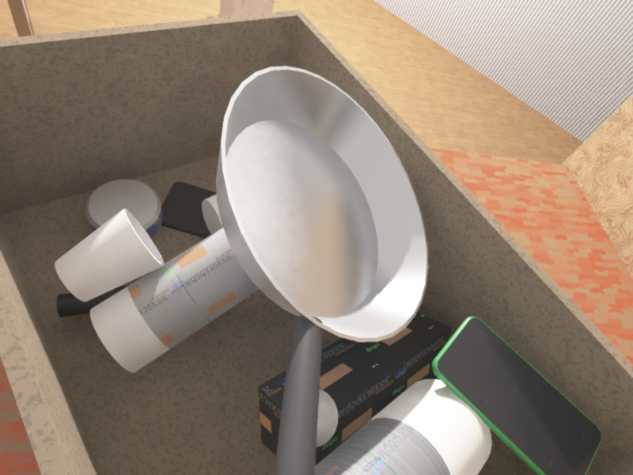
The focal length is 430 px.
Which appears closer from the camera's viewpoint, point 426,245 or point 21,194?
point 426,245

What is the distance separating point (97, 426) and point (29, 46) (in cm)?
36.3

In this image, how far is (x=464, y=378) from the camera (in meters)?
0.375

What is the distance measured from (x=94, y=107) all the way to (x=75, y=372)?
0.285 metres

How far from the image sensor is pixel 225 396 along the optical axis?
47.3 centimetres

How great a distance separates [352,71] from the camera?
19.74 inches

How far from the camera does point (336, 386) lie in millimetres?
388

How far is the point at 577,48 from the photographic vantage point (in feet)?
7.878

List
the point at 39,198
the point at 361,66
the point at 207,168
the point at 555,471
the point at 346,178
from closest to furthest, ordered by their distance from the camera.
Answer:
the point at 555,471, the point at 346,178, the point at 39,198, the point at 207,168, the point at 361,66

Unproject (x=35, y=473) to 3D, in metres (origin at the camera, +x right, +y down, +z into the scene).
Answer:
(-0.257, 0.216, 0.395)

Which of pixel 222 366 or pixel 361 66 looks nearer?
pixel 222 366

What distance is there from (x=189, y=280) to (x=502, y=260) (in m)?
0.303

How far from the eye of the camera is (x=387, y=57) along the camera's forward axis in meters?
2.595

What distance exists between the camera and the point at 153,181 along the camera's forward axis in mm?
607

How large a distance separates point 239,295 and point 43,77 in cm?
28.5

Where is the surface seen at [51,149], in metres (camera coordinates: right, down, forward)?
(-0.299, -0.100, 0.489)

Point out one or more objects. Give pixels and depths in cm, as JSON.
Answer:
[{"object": "pan", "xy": [318, 228], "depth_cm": 38.7}, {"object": "cup", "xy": [108, 258], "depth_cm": 39.1}, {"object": "can", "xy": [128, 199], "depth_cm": 53.1}, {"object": "phone", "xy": [517, 401], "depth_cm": 37.6}]

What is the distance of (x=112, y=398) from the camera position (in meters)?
0.443
